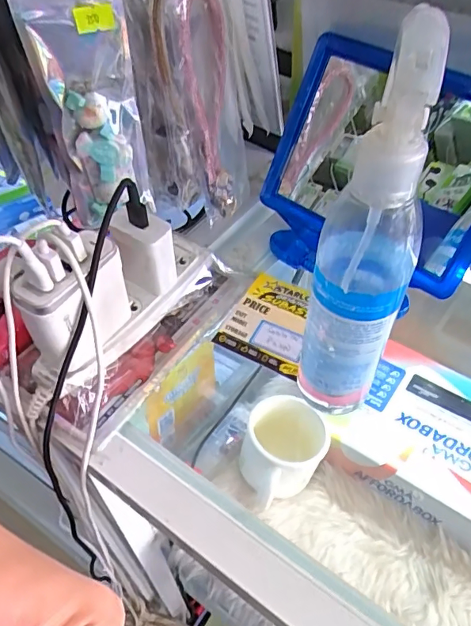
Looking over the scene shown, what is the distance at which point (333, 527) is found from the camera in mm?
488

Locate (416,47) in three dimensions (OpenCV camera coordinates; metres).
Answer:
(0.058, -0.084, 0.160)

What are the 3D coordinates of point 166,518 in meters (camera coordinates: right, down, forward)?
(-0.039, 0.116, 0.271)

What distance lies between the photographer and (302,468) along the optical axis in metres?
0.466

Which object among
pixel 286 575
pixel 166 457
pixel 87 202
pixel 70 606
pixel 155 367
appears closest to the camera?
pixel 70 606

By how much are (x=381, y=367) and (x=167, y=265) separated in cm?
32.9

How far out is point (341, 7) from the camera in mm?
413

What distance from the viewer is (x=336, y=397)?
29.9 cm

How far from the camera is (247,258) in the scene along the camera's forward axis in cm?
41.6

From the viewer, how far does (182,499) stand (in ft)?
0.918

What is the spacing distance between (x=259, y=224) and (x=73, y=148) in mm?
181

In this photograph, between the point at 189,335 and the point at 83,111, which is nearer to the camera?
the point at 83,111

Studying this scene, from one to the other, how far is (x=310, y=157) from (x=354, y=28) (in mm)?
116

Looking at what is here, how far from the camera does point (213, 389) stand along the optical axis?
573 millimetres

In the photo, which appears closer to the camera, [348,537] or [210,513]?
[210,513]

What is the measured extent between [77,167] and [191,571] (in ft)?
1.198

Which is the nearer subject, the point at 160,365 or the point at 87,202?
the point at 160,365

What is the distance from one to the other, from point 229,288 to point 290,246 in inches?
2.92

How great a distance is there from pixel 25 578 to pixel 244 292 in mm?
245

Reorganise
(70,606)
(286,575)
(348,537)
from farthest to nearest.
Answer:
(348,537) → (286,575) → (70,606)

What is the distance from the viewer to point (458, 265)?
1.105ft

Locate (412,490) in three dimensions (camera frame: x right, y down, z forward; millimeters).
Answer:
(180, 180, 487)

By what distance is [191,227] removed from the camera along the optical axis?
436mm
